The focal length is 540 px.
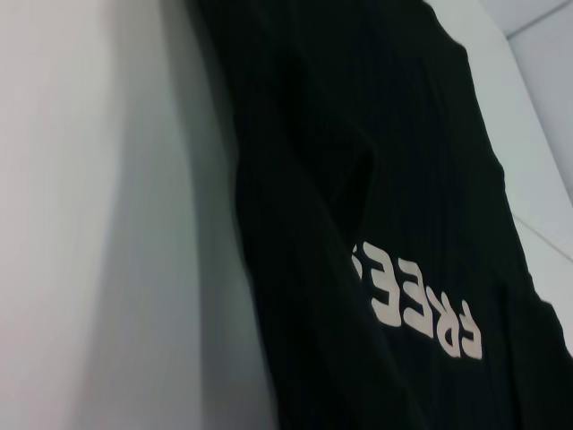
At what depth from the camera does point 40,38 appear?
0.220 m

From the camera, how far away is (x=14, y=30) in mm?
212

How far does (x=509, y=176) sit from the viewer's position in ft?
2.317

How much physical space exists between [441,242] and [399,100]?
0.456ft

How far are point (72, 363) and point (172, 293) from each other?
0.051 meters

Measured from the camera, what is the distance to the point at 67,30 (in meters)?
0.233

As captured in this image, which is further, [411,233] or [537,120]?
[537,120]

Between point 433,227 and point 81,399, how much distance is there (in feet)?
1.088

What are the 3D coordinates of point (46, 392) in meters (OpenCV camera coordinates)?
(-0.070, 0.052, 0.165)

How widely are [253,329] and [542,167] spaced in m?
0.775

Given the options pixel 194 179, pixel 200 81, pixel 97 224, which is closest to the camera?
pixel 97 224

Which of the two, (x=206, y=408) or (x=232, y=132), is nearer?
(x=206, y=408)

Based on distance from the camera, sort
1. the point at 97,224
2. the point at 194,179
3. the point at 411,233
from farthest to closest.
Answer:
the point at 411,233 → the point at 194,179 → the point at 97,224

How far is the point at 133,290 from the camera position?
20.4 cm

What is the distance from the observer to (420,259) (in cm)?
39.8

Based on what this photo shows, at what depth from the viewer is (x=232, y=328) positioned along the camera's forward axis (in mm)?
234

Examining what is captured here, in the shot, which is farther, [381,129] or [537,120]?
[537,120]

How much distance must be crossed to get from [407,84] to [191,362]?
0.399 m

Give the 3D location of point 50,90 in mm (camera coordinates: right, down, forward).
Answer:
(-89, -50, 213)

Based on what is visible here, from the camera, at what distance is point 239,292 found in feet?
0.809

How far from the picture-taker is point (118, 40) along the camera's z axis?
0.255 m

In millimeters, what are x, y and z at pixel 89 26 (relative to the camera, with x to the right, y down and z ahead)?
(-85, -85, 244)

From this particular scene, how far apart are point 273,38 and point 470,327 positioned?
25.6 centimetres
